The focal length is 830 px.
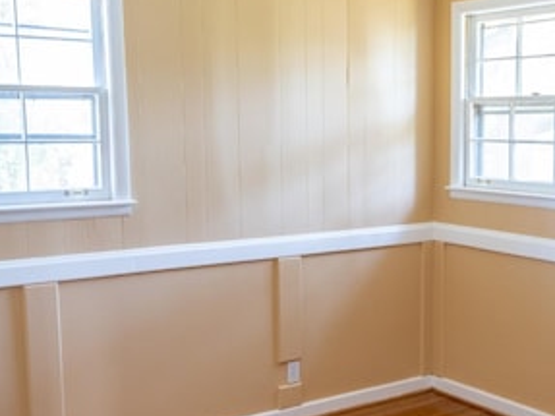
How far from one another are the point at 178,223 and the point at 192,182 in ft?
0.70

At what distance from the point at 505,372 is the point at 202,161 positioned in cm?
207

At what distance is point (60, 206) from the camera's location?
13.0ft

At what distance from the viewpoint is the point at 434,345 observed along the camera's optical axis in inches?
203

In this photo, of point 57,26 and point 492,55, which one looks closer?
point 57,26

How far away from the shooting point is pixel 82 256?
4.01 m

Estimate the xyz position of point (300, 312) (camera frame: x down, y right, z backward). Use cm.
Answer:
(58, 13, -463)

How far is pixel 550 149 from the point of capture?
14.2ft

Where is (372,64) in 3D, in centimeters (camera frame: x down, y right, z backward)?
(-82, 55, -480)

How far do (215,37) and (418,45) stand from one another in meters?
1.34

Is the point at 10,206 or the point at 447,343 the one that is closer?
the point at 10,206

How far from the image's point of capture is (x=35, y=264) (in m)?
3.90

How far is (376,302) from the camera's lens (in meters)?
4.93

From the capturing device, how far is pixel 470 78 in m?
4.83

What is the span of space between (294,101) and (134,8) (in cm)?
96

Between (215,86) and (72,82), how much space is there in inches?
26.8

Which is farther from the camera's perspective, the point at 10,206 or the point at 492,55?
the point at 492,55

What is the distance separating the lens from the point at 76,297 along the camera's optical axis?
402 centimetres

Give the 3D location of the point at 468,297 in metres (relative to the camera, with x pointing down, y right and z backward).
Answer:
(0.53, 1.14, -4.88)

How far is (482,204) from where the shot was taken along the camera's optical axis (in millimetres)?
4762

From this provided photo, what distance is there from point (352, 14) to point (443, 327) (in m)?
1.96
